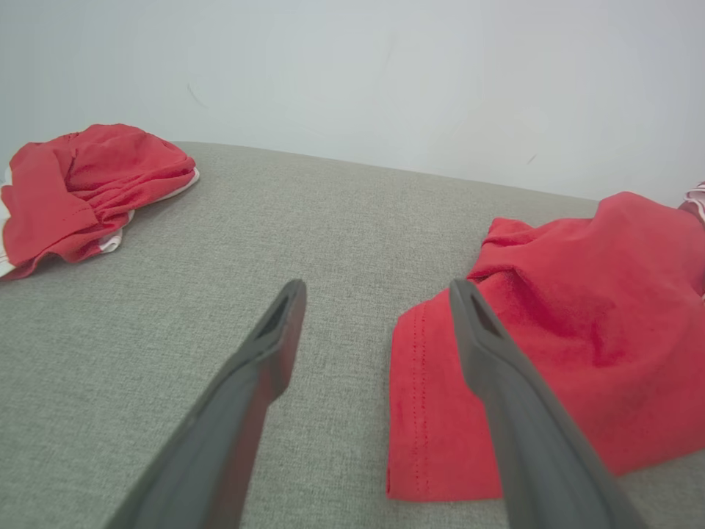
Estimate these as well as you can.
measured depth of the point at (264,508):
15 centimetres
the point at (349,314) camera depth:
23 centimetres
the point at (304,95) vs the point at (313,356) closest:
The point at (313,356)
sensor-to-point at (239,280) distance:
25 centimetres
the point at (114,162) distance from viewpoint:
34 centimetres
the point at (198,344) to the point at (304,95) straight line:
52 centimetres
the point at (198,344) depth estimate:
21 centimetres
